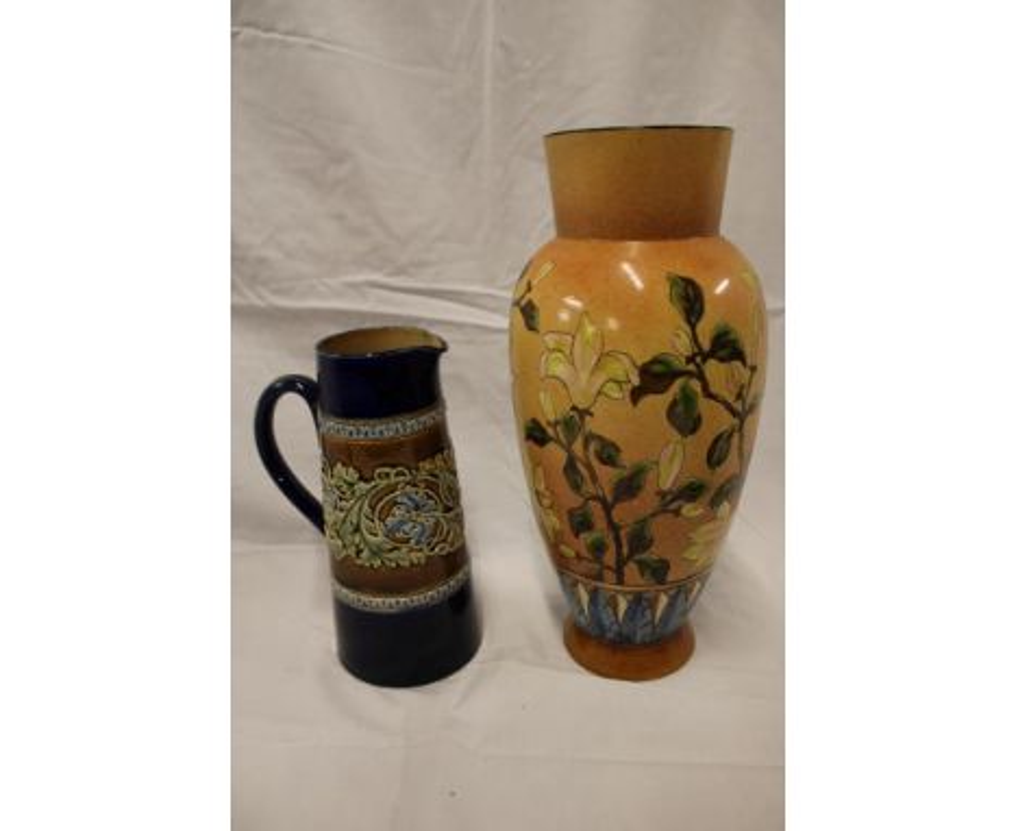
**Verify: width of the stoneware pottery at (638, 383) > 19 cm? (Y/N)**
N

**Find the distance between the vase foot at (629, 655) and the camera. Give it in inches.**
32.7 in

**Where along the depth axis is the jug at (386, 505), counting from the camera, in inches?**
30.7 in

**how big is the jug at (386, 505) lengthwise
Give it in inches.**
9.4 in

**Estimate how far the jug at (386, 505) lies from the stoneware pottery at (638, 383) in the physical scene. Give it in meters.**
0.190 m

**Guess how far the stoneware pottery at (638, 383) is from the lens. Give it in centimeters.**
70.7 cm

